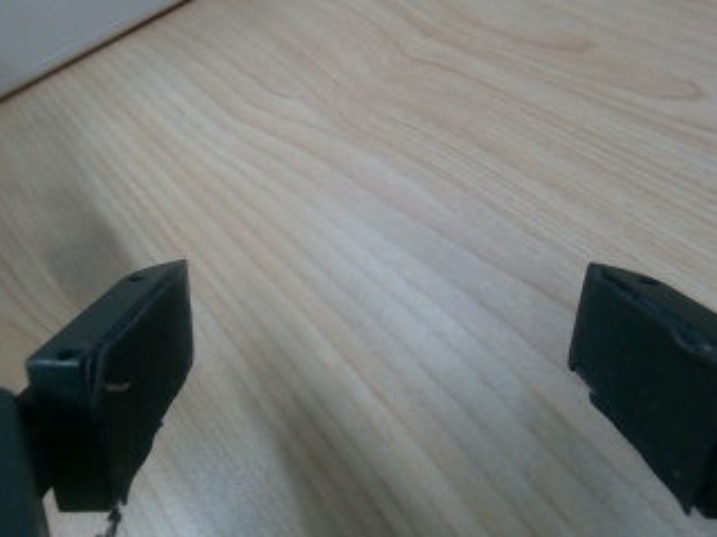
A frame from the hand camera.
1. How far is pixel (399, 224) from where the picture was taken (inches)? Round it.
6 inches
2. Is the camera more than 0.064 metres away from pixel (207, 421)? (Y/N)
Y
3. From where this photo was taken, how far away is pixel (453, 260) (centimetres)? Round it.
14 centimetres
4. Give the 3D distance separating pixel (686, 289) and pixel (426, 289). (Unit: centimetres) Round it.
7 centimetres
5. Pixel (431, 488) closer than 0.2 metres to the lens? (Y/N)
Y
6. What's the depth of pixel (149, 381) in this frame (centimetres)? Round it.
7 centimetres
